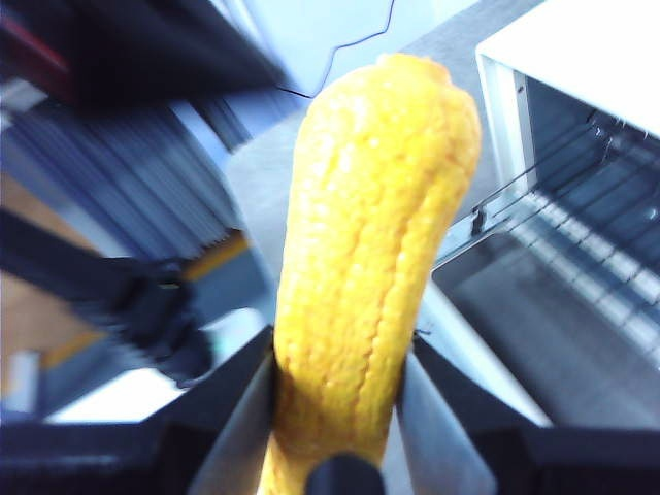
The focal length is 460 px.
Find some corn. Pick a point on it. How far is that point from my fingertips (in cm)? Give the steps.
Where the fingertips would meet: at (337, 335), depth ≈ 13.4 cm
Corn: at (388, 143), depth ≈ 8.6 cm
Ahead = object depth − fingertip depth = 8.6 − 13.4 = -4.8 cm
Right of the fingertips ≈ 0.9 cm
Down from the fingertips ≈ -4.5 cm
Distance = √(ahead² + right² + down²) = √((-4.8)² + 0.9² + (-4.5)²) = 6.6 cm
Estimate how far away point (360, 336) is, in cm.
9.7
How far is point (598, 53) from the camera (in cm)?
30.8
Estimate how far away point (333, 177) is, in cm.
9.0
